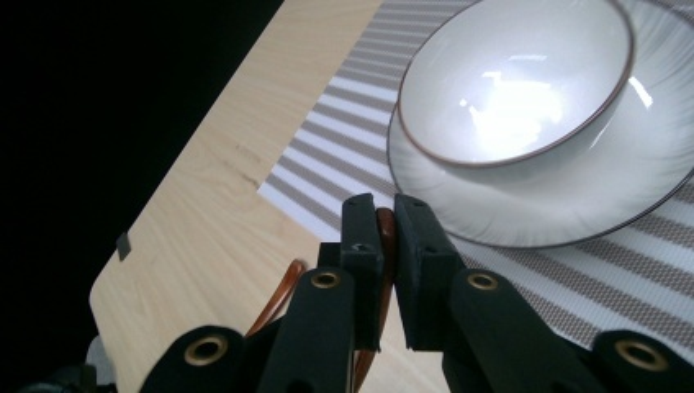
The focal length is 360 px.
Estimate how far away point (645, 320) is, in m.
0.174
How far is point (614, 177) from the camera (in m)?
0.198
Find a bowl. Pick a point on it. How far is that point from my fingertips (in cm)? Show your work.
Where the fingertips would meet: at (374, 217), depth ~ 11.2 cm
Bowl: at (478, 74), depth ~ 22.3 cm
Ahead = object depth - fingertip depth = 22.3 - 11.2 = 11.1 cm
Right of the fingertips ~ 7.5 cm
Down from the fingertips ~ -8.3 cm
Total distance = sqrt(ahead**2 + right**2 + down**2) = sqrt(11.1**2 + 7.5**2 + (-8.3)**2) = 15.8 cm
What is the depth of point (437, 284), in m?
0.074
